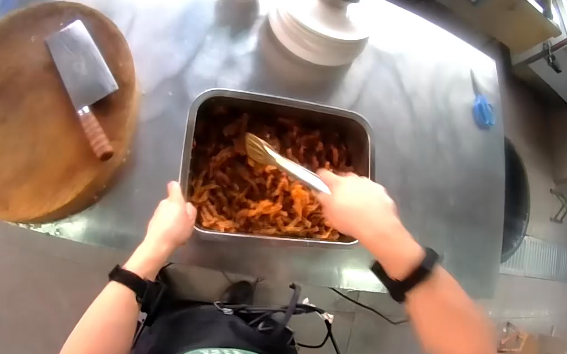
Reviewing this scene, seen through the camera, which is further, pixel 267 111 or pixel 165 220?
pixel 267 111

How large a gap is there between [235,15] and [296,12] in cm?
15.2

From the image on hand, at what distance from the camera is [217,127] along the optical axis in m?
0.621

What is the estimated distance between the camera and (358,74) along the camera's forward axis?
0.822 metres

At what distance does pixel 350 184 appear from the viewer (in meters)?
0.435

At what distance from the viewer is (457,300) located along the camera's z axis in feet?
1.100

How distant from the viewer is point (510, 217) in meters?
1.246

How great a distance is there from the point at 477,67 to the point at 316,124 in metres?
0.745

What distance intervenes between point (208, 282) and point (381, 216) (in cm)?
114.2

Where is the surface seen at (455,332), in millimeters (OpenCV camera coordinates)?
(205, 174, 328)

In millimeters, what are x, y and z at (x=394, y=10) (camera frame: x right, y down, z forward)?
(375, -551, 991)

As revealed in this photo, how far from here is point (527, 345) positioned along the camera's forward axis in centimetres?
193.1

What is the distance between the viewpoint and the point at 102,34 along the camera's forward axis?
57.5cm

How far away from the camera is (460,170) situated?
864 mm

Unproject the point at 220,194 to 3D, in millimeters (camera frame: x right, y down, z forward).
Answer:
(-118, 33, 626)

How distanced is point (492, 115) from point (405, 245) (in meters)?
0.849

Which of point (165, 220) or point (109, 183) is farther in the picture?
point (109, 183)

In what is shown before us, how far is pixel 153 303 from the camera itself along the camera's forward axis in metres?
0.436

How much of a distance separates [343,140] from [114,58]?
496 mm

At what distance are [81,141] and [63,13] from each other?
1.051 feet
